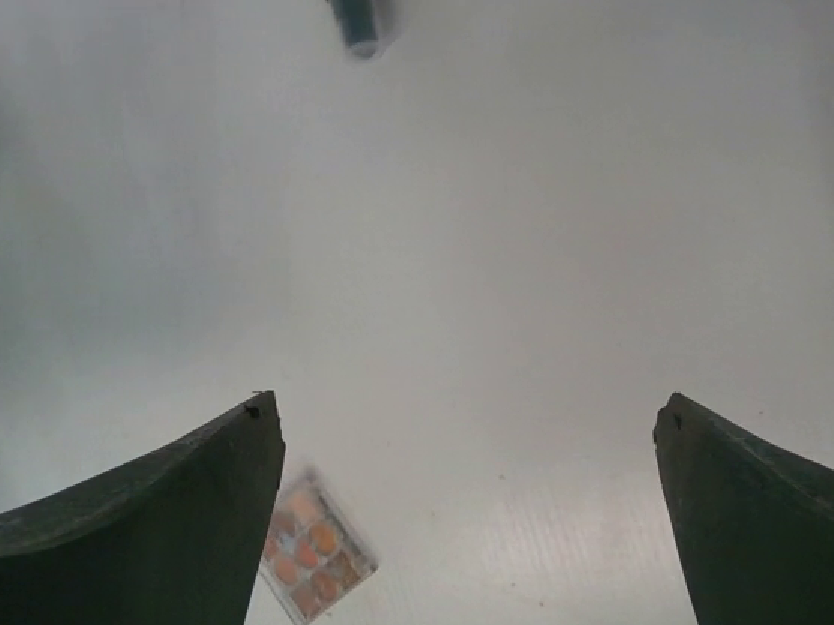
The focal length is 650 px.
how much to nudge the hand left or right for the small eyeshadow palette
Use a full sentence.
=> With respect to the gripper tips, the lateral displacement of the small eyeshadow palette is 8.8 cm to the left.
How far back from the lens is the small eyeshadow palette? Use a full sentence.
=> The range from the camera to the small eyeshadow palette is 36.7 cm.
